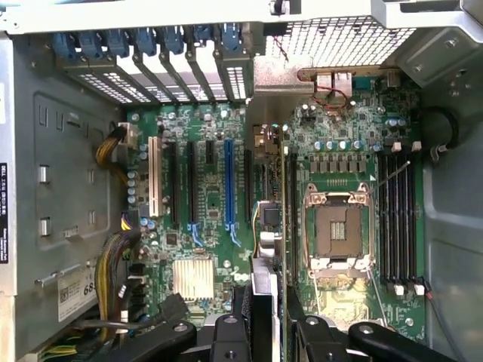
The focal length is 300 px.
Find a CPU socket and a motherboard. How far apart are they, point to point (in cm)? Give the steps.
CPU socket: pixel (337, 219), depth ≈ 31.9 cm
Motherboard: pixel (351, 200), depth ≈ 31.9 cm
Offset across the image ≈ 2.5 cm
Depth offset = 31.9 - 31.9 = 0.0 cm
Total distance = √(offset across the image² + depth offset²) = √(2.5² + 0.0²) = 2.5 cm
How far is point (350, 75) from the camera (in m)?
0.292
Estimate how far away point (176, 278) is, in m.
0.325
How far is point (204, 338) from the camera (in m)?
0.093
